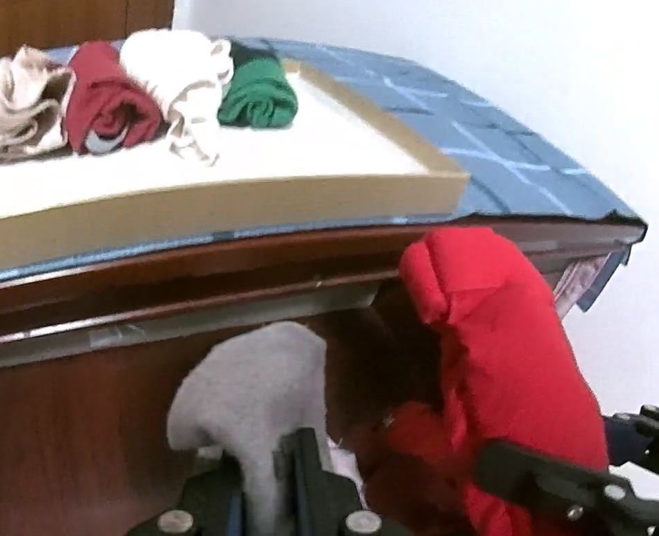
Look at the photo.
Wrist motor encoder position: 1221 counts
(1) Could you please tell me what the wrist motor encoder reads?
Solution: The wrist motor encoder reads 1221 counts.
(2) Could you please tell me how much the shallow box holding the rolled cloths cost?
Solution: Sorry, I can't tell its price.
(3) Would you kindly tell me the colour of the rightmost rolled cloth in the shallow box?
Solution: The rightmost rolled cloth is green.
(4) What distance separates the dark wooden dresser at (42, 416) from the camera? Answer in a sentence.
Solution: The range from the camera to the dark wooden dresser at (42, 416) is 242 millimeters.
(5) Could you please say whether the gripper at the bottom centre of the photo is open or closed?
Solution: Closed around a piece of fabric.
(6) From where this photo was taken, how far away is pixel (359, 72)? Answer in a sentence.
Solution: Looking through the camera, pixel (359, 72) is about 570 millimeters away.
